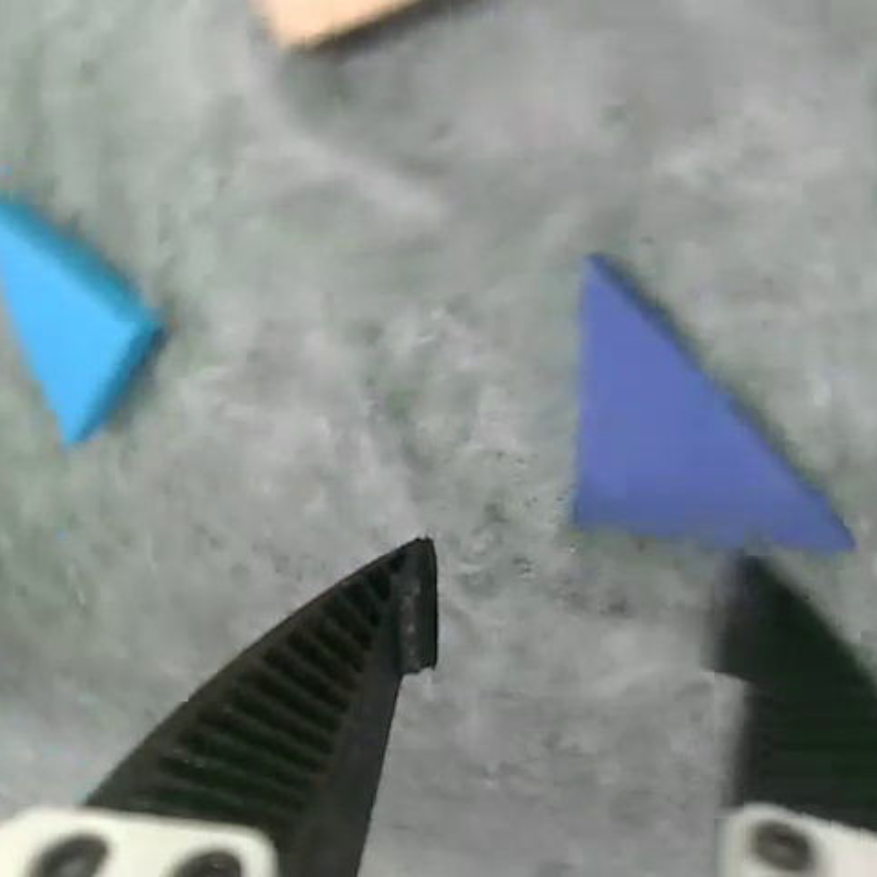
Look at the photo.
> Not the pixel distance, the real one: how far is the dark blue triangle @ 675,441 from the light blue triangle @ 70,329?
10.6 centimeters.
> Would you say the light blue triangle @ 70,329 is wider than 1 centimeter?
Yes.
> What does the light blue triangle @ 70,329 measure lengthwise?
3.8 centimeters.
